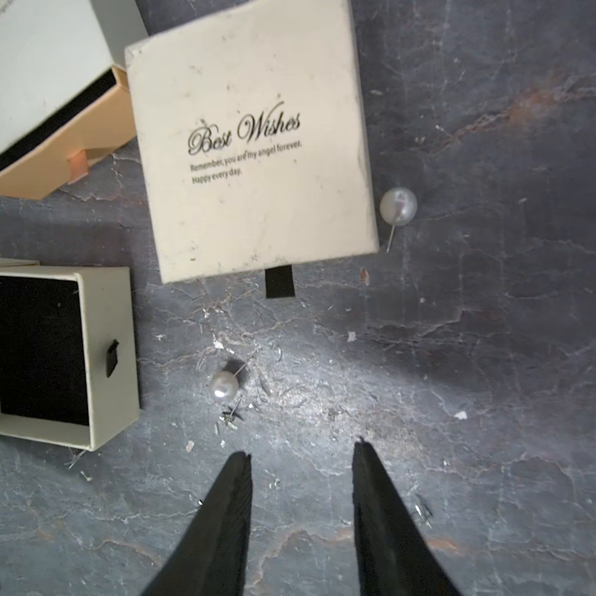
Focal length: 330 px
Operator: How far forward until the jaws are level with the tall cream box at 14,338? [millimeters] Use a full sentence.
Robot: For the fingertips to be even with the tall cream box at 14,338, the arm must advance 93 millimeters.
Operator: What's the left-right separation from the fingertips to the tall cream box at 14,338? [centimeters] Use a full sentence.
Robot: The left-right offset of the tall cream box at 14,338 with respect to the end effector is 16.0 centimeters to the left.
